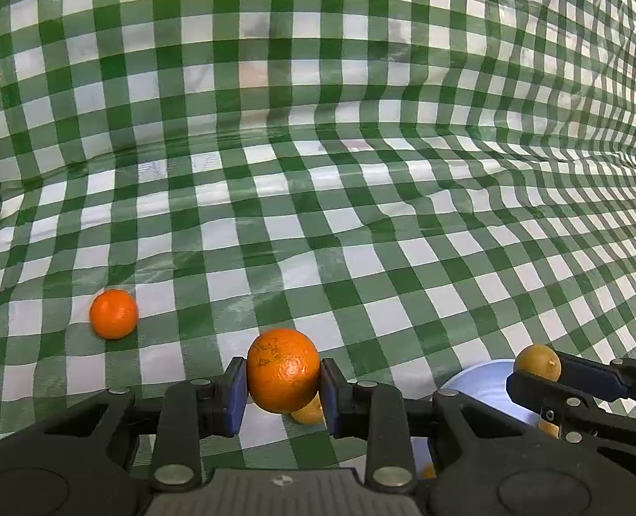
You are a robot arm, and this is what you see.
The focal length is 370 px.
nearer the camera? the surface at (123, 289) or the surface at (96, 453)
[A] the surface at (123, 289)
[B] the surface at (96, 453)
[B] the surface at (96, 453)
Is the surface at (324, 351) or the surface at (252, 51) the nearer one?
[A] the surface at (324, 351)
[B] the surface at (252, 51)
[A] the surface at (324, 351)
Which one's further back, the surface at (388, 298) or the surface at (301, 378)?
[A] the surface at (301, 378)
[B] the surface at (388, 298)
[B] the surface at (388, 298)
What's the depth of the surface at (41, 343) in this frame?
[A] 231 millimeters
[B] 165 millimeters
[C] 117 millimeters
[A] 231 millimeters
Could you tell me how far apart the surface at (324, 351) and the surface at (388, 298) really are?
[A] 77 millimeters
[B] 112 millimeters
[A] 77 millimeters
